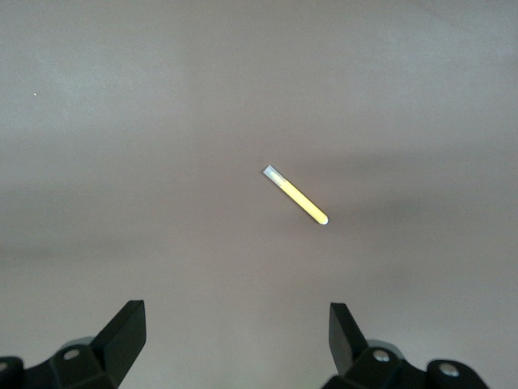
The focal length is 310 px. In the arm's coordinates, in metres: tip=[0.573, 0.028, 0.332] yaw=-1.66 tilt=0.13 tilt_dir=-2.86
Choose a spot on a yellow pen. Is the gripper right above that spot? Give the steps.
Yellow pen: pixel (270, 172)
Where the gripper would land: (241, 183)
Gap right in the image ~ 0.046 m
Gap up in the image ~ 0.017 m
Image right, in the arm's axes = (cos(yaw), sin(yaw)) = (cos(-1.66), sin(-1.66)) = (-0.089, -0.996)
Image up, in the arm's axes = (-sin(yaw), cos(yaw)) = (0.996, -0.089)
Move = gap right * image right + gap up * image up = 0.046 * (-0.089, -0.996) + 0.017 * (0.996, -0.089) = (0.013, -0.047) m
Target = tip + move = (0.573, 0.028) + (0.013, -0.047) = (0.586, -0.019) m
Length of the move = sqrt(0.013**2 + (-0.047)**2) = 0.049 m
Lined up (within 0.02 m)? 0.049 >= 0.02, so no
